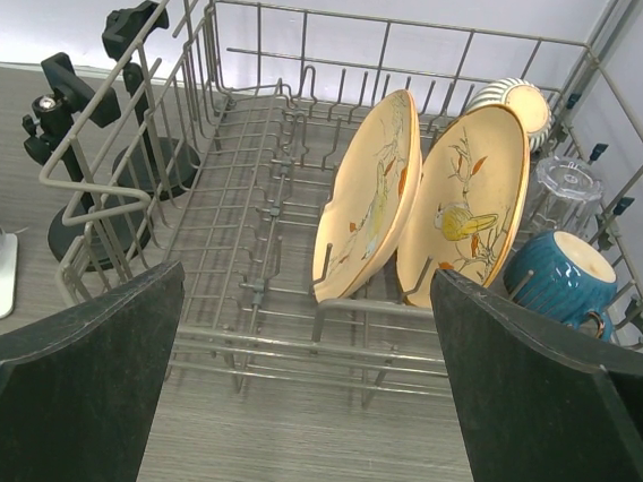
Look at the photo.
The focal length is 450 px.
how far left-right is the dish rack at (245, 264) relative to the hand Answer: The lateral offset of the dish rack from the gripper fingertips is 7.4cm left.
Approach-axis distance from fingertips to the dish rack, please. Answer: Along where the gripper points, the separation between its tips and the dish rack is 20.1cm.
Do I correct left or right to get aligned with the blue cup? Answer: Compared with the jaws, the blue cup is off to the right.
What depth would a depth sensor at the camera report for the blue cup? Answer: The camera depth at the blue cup is 36.7cm.
